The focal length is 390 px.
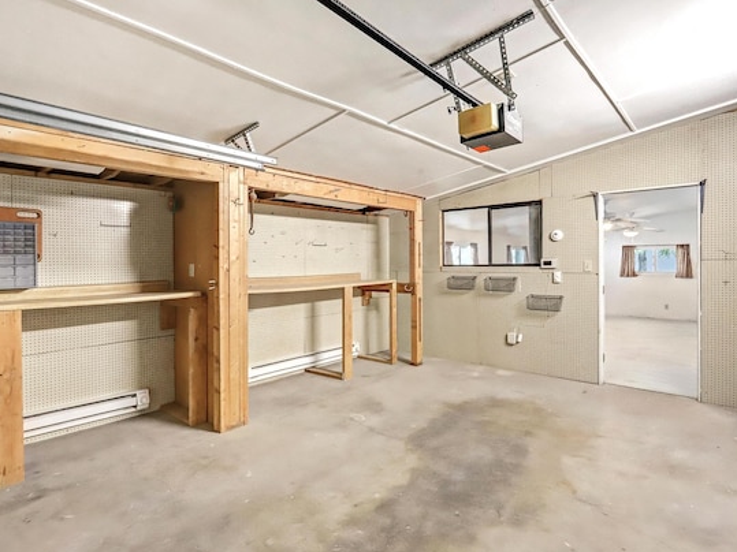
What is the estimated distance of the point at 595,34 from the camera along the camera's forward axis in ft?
7.21

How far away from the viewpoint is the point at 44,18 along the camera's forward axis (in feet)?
4.84

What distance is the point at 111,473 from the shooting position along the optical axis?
234 centimetres

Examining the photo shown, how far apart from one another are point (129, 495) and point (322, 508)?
1.09 meters

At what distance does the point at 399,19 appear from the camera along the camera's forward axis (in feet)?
6.08

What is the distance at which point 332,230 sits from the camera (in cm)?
508

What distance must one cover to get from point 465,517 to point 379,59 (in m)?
2.45

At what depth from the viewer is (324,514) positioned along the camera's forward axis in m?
2.00

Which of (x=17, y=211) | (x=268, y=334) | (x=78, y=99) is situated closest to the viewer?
(x=78, y=99)

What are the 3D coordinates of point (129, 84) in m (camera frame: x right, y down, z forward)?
(-1.25, -1.00, 1.95)

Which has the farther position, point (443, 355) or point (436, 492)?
point (443, 355)

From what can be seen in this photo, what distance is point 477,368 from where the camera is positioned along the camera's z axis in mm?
4916

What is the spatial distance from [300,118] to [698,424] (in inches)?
154

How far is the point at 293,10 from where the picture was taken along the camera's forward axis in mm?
1683

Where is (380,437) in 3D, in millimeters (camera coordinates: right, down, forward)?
(85, 1204, 2918)

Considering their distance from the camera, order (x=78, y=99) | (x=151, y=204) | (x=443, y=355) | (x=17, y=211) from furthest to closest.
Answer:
1. (x=443, y=355)
2. (x=151, y=204)
3. (x=17, y=211)
4. (x=78, y=99)

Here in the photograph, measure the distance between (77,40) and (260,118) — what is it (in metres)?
1.08

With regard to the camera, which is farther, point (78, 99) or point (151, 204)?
point (151, 204)

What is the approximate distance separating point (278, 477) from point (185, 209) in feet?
7.53

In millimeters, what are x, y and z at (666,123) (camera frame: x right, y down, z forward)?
(2733, -1406, 3694)

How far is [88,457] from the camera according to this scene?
2528 millimetres

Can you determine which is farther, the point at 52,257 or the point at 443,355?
the point at 443,355

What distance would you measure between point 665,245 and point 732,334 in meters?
7.00
